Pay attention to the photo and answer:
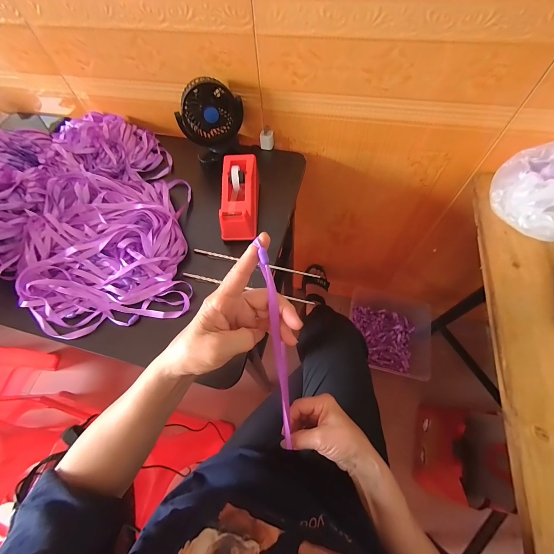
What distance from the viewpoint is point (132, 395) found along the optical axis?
0.284m

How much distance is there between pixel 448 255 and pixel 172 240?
2.589 ft

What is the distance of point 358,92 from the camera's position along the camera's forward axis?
1.584 feet

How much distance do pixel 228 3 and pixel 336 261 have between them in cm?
77.9

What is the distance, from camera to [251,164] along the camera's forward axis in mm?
472

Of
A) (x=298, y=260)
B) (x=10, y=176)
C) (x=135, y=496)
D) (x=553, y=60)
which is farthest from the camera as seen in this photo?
(x=298, y=260)

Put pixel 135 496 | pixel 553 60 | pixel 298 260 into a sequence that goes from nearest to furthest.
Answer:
pixel 553 60
pixel 135 496
pixel 298 260

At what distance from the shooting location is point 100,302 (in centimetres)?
42.2

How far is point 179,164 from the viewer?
23.39 inches

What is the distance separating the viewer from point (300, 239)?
0.975 meters

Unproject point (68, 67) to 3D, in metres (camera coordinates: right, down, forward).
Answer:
(-0.451, -0.454, 0.570)

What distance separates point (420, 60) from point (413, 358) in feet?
3.254

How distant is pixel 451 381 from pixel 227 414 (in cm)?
99.9

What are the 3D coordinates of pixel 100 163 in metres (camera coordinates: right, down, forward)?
(-0.358, -0.230, 0.534)

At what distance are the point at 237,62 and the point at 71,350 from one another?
1368 millimetres

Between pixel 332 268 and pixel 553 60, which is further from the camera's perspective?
pixel 332 268

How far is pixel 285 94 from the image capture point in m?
0.513

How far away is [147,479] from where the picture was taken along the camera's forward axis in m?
0.561

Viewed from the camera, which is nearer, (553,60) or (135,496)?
(553,60)

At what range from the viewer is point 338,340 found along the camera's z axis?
18.78 inches

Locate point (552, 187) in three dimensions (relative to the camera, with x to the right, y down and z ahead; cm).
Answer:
(43.7, -14.2, 41.7)

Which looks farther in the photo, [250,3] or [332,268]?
[332,268]

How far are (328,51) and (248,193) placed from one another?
0.266 m
